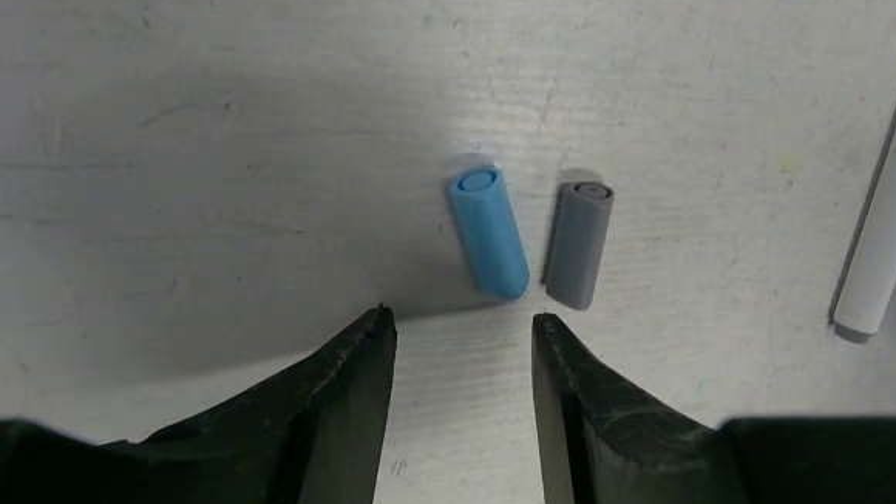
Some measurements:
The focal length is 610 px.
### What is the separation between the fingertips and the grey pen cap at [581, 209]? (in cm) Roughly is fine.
Approx. 4 centimeters

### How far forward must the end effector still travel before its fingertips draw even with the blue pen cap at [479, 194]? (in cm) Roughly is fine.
Approx. 1 centimeter

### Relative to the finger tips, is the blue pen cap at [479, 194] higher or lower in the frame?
Higher

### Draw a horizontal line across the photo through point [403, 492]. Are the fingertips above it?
Yes

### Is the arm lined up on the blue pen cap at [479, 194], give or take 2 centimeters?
No

